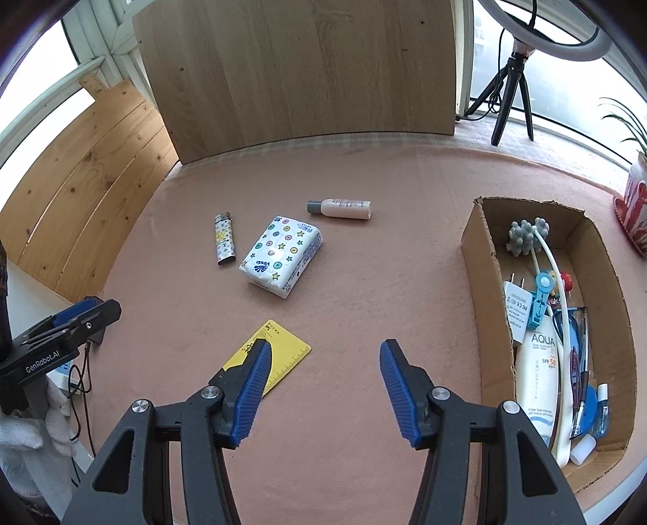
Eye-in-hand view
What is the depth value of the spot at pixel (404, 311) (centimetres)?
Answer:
21.4 cm
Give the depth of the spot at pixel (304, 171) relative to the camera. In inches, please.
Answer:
13.2 in
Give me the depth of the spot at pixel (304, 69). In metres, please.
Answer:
0.290 m
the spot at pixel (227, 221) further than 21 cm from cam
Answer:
Yes
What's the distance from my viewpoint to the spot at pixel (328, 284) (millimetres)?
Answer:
240 mm
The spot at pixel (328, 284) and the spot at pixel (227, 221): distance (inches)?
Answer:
6.4 in
